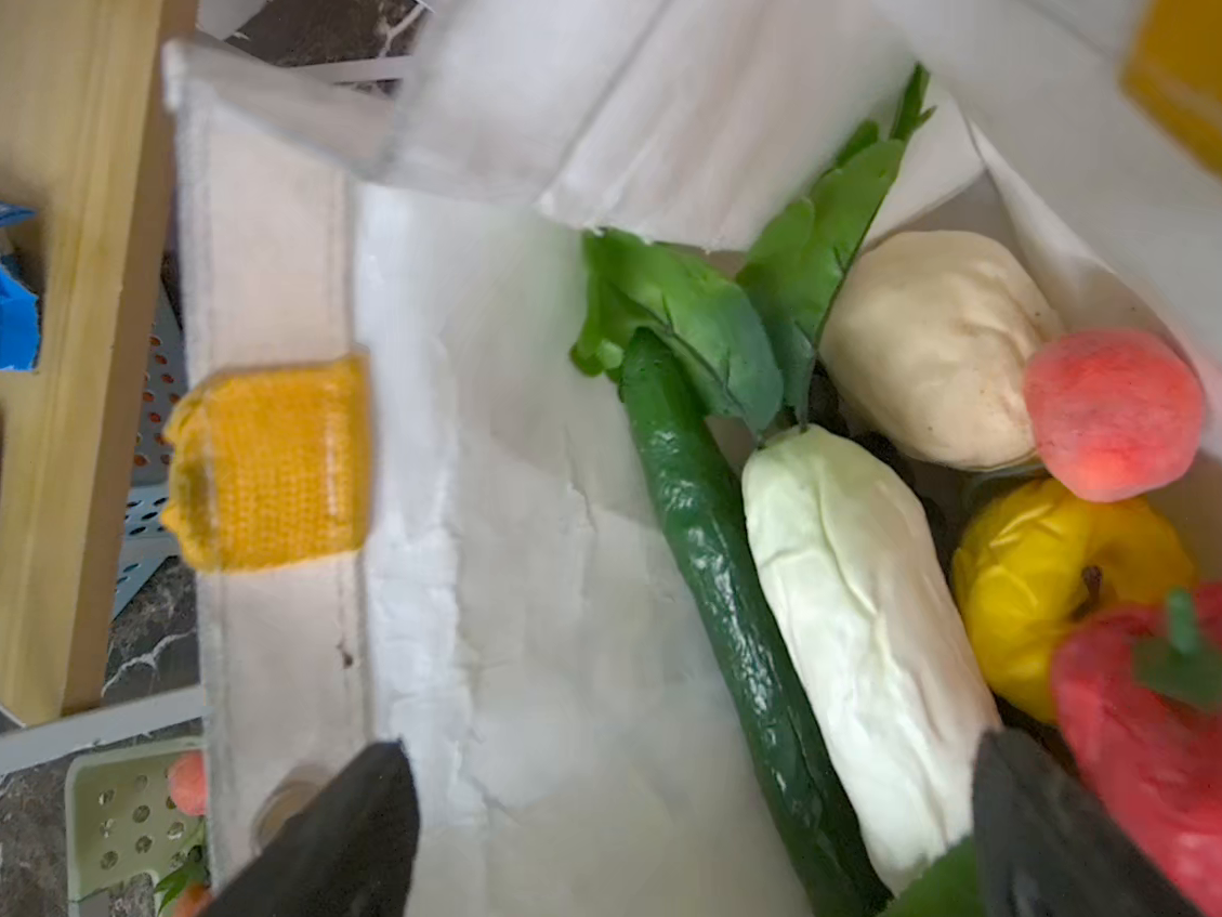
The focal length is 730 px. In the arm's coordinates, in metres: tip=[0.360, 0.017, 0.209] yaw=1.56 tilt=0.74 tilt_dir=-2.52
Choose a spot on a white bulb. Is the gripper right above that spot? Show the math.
White bulb: pixel (861, 618)
Where the gripper would land: (865, 624)
Error right in the picture ~ -0.001 m
Error up in the picture ~ 0.001 m
Picture right, in the arm's axes = (cos(yaw), sin(yaw)) = (cos(1.56), sin(1.56)) = (0.011, 1.000)
Picture up, in the arm's axes = (-sin(yaw), cos(yaw)) = (-1.000, 0.011)
Move = error right * picture right + error up * picture up = -0.001 * (0.011, 1.000) + 0.001 * (-1.000, 0.011) = (-0.001, -0.001) m
Goal = tip + move = (0.360, 0.017) + (-0.001, -0.001) = (0.359, 0.016) m
Distance to move = sqrt((-0.001)**2 + (-0.001)**2) = 0.001 m
Lined up (within 0.02 m)? 0.001 < 0.02, so yes
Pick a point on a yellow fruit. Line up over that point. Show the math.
Yellow fruit: pixel (1052, 575)
Where the gripper would land: (865, 624)
Error right in the picture ~ 0.040 m
Error up in the picture ~ 0.007 m
Picture right, in the arm's axes = (cos(yaw), sin(yaw)) = (cos(1.56), sin(1.56)) = (0.011, 1.000)
Picture up, in the arm's axes = (-sin(yaw), cos(yaw)) = (-1.000, 0.011)
Move = error right * picture right + error up * picture up = 0.040 * (0.011, 1.000) + 0.007 * (-1.000, 0.011) = (-0.007, 0.040) m
Goal = tip + move = (0.360, 0.017) + (-0.007, 0.040) = (0.353, 0.057) m
Distance to move = sqrt((-0.007)**2 + 0.040**2) = 0.041 m
Already lined up (within 0.02 m)? 0.041 >= 0.02, so no
